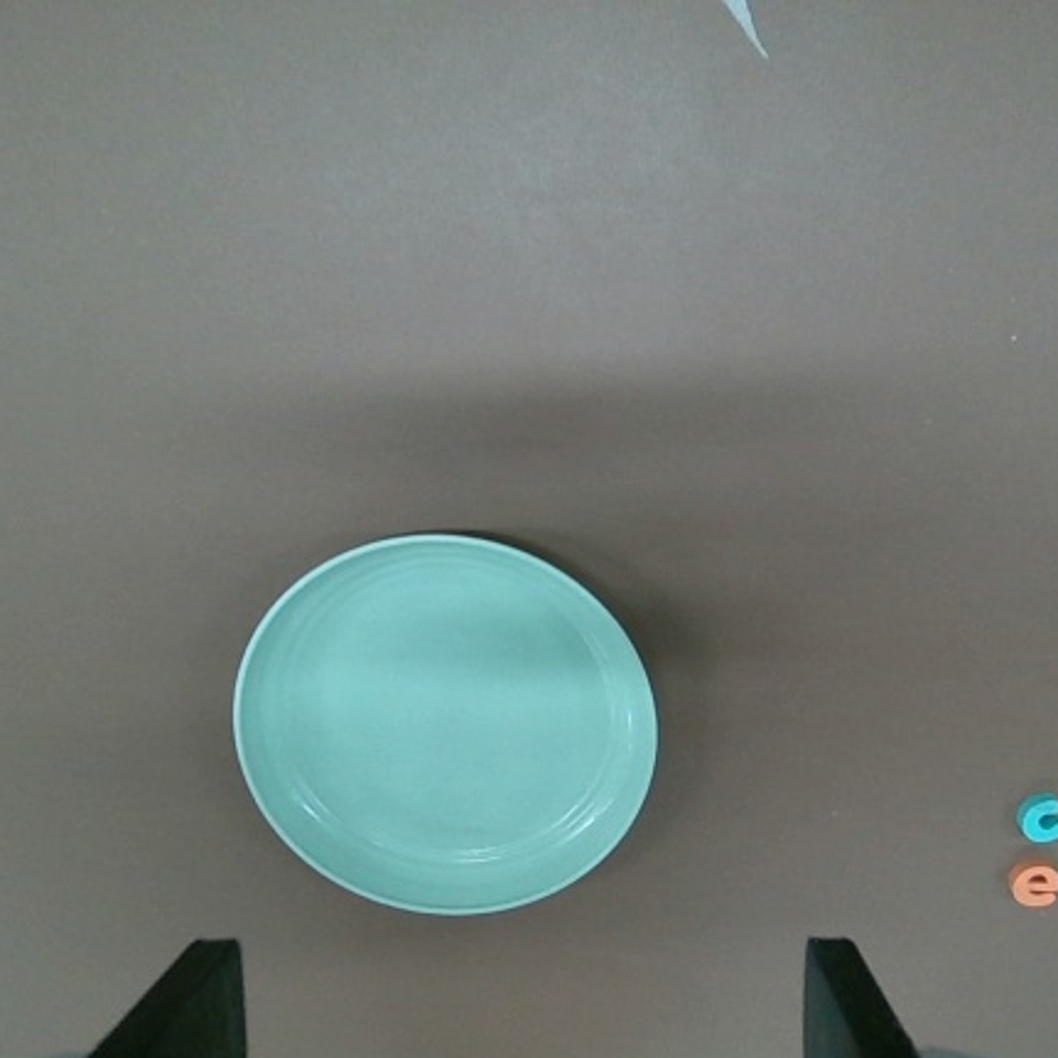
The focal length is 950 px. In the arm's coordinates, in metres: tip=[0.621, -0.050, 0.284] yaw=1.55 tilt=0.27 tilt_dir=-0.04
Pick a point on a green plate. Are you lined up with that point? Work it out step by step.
Green plate: at (445, 722)
Spot straight below the gripper: (565, 510)
Gap right in the picture ≈ -0.062 m
Gap up in the picture ≈ -0.104 m
Picture right, in the arm's axes = (cos(yaw), sin(yaw)) = (cos(1.55), sin(1.55)) = (0.021, 1.000)
Picture up, in the arm's axes = (-sin(yaw), cos(yaw)) = (-1.000, 0.021)
Move = gap right * picture right + gap up * picture up = -0.062 * (0.021, 1.000) + (-0.104) * (-1.000, 0.021) = (0.103, -0.064) m
New position = tip + move = (0.621, -0.050) + (0.103, -0.064) = (0.724, -0.114) m
Length of the move = sqrt(0.103^2 + (-0.064)^2) = 0.121 m
Lined up (within 0.02 m)? 0.121 >= 0.02, so no
